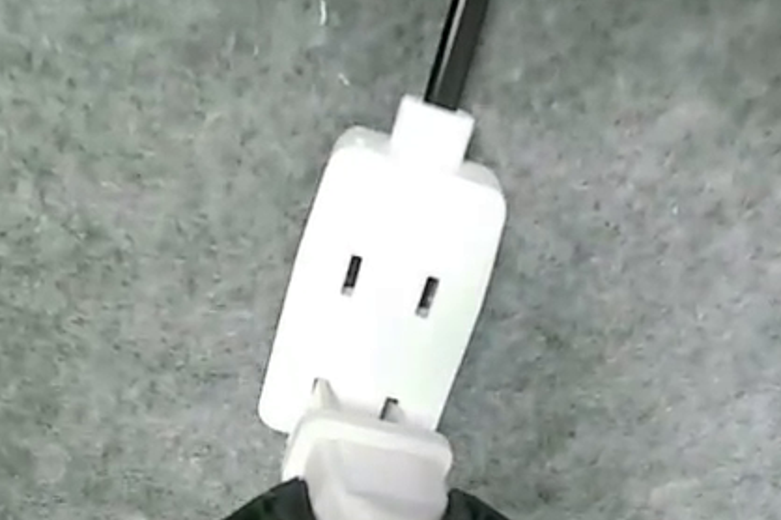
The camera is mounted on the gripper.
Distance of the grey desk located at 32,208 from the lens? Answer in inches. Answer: 5.1 inches
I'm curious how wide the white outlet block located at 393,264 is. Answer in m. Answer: 0.029 metres
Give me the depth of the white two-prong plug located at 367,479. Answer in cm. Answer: 12.2 centimetres
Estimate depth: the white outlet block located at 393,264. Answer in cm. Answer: 12.7 centimetres
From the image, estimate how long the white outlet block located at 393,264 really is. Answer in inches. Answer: 1.9 inches
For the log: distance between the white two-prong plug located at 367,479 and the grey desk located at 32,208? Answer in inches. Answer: 2.6 inches
